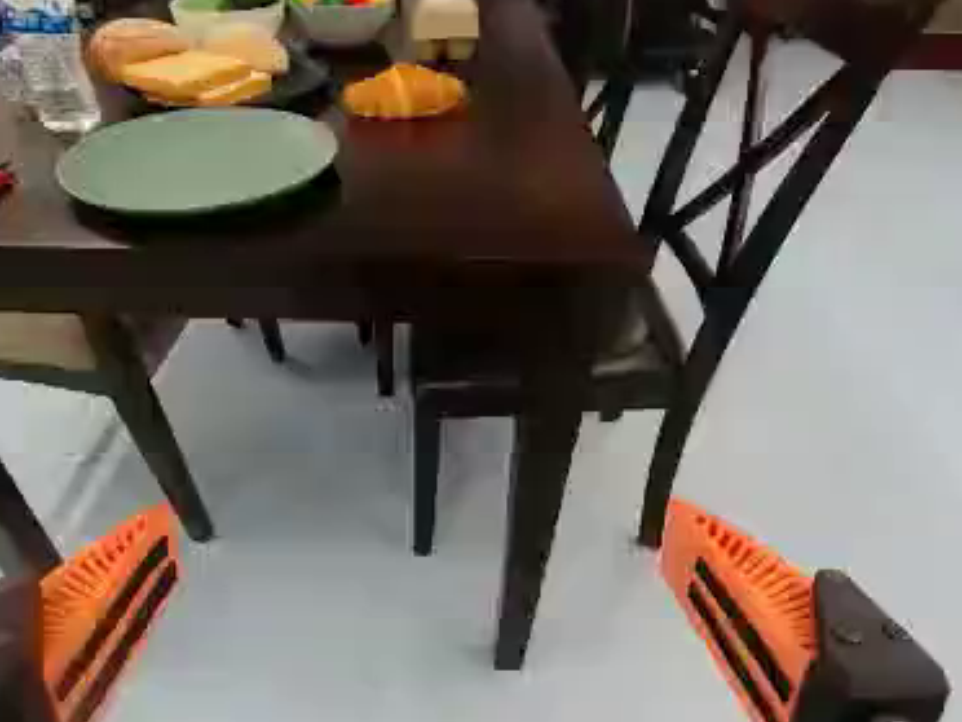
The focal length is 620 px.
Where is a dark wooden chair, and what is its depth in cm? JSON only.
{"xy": [748, 161], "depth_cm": 80.1}
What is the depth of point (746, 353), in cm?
146.3
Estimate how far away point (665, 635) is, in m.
0.945
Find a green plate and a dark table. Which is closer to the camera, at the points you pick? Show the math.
Green plate: at (197, 161), depth ≈ 59.1 cm
Dark table: at (446, 226), depth ≈ 49.6 cm
Compare the depths: 49.6 < 59.1
Answer: dark table
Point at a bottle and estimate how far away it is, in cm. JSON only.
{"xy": [42, 37], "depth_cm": 59.2}
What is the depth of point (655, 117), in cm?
282.5
